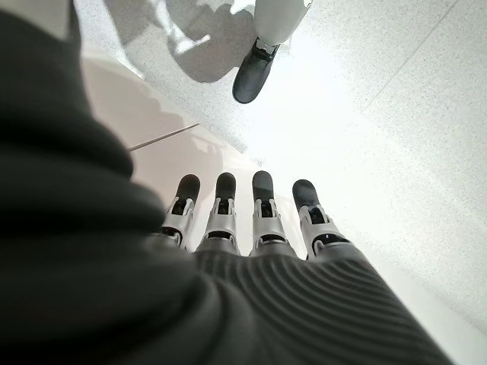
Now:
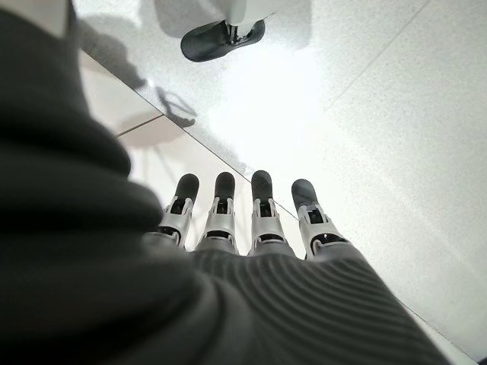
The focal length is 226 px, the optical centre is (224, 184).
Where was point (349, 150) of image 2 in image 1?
[391, 151]
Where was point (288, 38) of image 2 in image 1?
[319, 42]
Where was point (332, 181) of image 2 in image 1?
[374, 185]
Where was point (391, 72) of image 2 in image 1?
[430, 68]
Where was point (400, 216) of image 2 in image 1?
[453, 221]
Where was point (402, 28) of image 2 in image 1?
[436, 24]
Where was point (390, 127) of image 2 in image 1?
[434, 124]
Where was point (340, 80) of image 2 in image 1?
[376, 79]
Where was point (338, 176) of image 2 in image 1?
[380, 180]
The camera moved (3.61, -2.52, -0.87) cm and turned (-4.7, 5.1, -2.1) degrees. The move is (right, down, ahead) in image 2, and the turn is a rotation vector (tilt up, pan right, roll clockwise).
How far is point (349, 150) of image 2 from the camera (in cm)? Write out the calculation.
Match in image 1: (391, 151)
Lens distortion: small
Without the rotation = (391, 151) rotated by (4.7, -5.1, 2.1) degrees = (365, 140)
Disparity in x = 365 − 349 = 16 px
Pixels from centre = 365 − 224 = 141 px
Depth = (focal length × move right − pixels from centre × move ahead) / disparity = (226 × 3.61 − 141 × (-0.87)) / 16 = (815.86 − (-122.67)) / 16 = 938.53 / 16 = 58.7 cm
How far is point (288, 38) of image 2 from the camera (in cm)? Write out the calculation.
Match in image 1: (319, 42)
Lens distortion: small
Without the rotation = (319, 42) rotated by (4.7, -5.1, 2.1) degrees = (306, 24)
Disparity in x = 306 − 288 = 18 px
Pixels from centre = 306 − 224 = 82 px
Depth = (focal length × move right − pixels from centre × move ahead) / disparity = (226 × 3.61 − 82 × (-0.87)) / 18 = (815.86 − (-71.34)) / 18 = 887.2 / 18 = 49.3 cm
